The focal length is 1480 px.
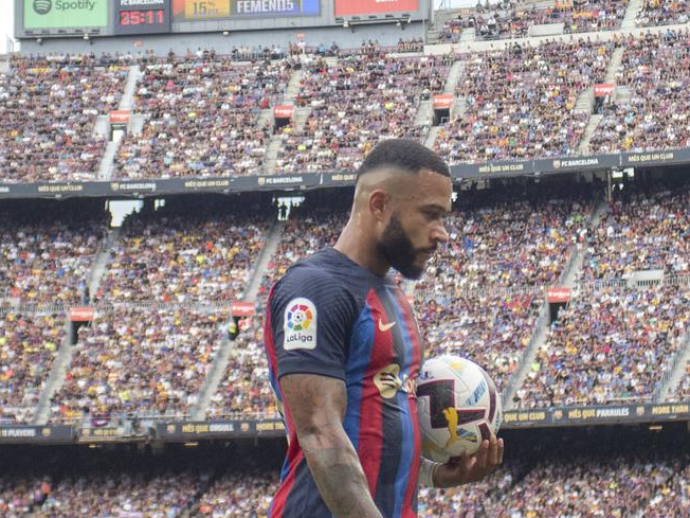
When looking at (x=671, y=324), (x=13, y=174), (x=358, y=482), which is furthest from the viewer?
(x=13, y=174)

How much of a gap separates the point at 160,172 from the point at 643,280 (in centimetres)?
1857

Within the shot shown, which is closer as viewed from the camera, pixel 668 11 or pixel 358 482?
pixel 358 482

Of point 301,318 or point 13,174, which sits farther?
point 13,174

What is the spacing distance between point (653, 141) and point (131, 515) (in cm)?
2207

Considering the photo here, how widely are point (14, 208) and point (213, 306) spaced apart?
396 inches

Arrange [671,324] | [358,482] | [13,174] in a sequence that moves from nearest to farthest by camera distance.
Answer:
1. [358,482]
2. [671,324]
3. [13,174]

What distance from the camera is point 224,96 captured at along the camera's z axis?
60534mm

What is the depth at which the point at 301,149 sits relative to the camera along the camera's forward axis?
186ft

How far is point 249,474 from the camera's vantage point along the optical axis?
160ft

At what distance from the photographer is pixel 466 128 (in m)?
55.7

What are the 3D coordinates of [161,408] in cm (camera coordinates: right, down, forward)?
(-597, 487, 4929)

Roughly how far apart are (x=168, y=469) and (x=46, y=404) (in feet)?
15.1

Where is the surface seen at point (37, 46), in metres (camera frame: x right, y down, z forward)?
(-13.44, -9.35, 66.15)

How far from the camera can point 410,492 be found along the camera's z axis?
15.1ft

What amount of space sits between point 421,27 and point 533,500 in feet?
82.8

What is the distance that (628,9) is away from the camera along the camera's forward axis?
61691mm

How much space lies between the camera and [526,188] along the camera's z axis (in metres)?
54.5

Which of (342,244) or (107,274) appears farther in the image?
(107,274)

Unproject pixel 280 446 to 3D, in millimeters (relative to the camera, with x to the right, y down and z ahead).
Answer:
(-2175, 6458, 51710)

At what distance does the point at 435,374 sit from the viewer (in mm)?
4931

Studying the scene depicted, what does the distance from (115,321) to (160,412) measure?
17.2 feet

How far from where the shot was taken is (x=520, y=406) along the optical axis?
45501mm
